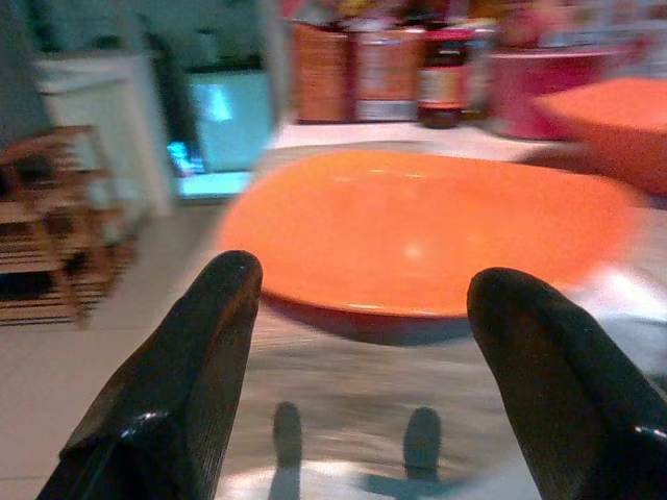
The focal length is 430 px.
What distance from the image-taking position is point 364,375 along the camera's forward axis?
181mm

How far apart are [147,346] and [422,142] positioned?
427mm

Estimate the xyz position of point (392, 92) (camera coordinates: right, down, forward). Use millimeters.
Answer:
(70, -202, 539)

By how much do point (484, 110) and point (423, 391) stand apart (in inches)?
16.04

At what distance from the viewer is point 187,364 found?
0.06 m

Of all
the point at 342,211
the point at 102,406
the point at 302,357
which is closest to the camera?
the point at 102,406

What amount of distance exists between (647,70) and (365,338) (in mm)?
498

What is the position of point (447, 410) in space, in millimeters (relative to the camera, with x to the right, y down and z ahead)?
(49, 72, 187)

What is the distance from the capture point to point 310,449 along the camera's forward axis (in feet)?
0.67

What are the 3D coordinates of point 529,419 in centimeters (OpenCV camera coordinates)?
(3.6, 3.2, 7.8)

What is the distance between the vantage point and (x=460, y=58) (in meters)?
0.48

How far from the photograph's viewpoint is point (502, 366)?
0.09m

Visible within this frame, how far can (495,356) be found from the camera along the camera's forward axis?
9.3 cm

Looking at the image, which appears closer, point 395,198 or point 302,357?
point 302,357

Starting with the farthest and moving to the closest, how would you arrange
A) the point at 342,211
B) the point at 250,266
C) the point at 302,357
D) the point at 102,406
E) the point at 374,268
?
1. the point at 342,211
2. the point at 374,268
3. the point at 302,357
4. the point at 250,266
5. the point at 102,406

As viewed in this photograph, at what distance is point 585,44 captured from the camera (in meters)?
0.50

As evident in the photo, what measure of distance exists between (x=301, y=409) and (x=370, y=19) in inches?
18.79

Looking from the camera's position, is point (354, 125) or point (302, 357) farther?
point (354, 125)

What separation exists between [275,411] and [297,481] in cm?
5.0

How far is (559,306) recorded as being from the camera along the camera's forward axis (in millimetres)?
77

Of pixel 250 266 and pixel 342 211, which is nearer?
pixel 250 266

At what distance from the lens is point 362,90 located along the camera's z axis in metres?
0.54

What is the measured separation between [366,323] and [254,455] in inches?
3.71
